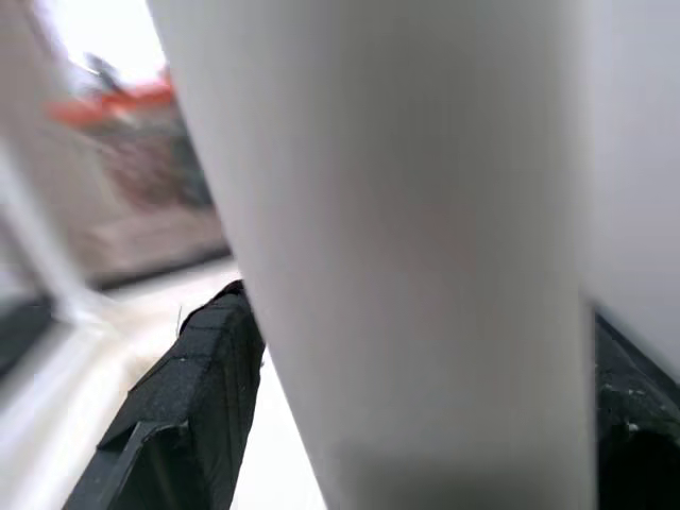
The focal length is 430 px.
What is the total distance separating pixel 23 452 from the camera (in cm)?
34.9

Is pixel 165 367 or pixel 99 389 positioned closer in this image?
pixel 165 367

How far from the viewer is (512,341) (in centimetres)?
5.3

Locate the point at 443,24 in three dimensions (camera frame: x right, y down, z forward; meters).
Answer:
(0.010, -0.021, 0.041)

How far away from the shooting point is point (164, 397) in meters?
0.061

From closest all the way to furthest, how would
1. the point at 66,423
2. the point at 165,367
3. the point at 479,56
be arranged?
the point at 479,56, the point at 165,367, the point at 66,423

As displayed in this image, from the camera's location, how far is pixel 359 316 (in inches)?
2.13

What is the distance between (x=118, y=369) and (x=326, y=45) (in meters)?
0.458

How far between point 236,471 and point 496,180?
6.0cm

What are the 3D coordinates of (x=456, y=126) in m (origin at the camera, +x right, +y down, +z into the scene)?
(0.012, -0.013, 0.044)

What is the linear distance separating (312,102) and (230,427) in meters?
0.051

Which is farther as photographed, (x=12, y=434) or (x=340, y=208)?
(x=12, y=434)

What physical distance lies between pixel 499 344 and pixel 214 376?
0.042m

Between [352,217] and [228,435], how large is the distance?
0.139 ft

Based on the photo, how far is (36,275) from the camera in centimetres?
49.4

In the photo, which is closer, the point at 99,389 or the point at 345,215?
the point at 345,215

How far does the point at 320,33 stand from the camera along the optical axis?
0.043 meters

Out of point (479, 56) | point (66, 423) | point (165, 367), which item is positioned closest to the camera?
point (479, 56)

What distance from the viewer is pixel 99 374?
42.1cm

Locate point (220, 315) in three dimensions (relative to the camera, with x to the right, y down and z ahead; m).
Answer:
(-0.022, 0.012, 0.079)

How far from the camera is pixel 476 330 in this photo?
52 mm

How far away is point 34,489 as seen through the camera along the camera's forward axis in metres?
0.307

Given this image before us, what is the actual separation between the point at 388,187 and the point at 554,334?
0.091 ft
